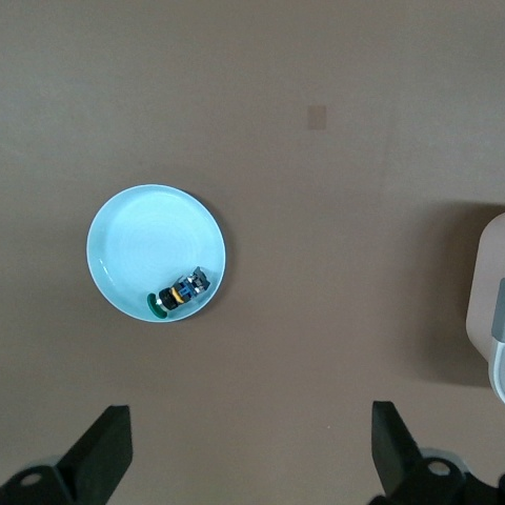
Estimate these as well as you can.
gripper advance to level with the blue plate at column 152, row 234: 38.9 centimetres
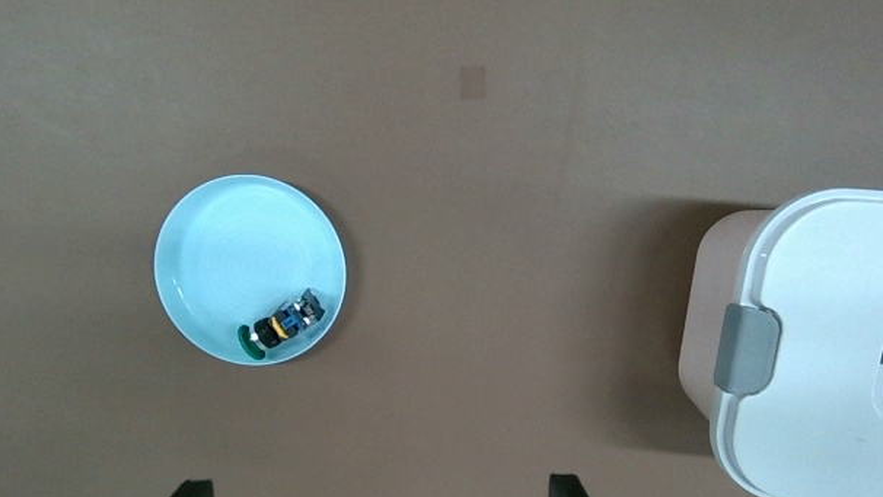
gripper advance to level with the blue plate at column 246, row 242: 39.0 centimetres
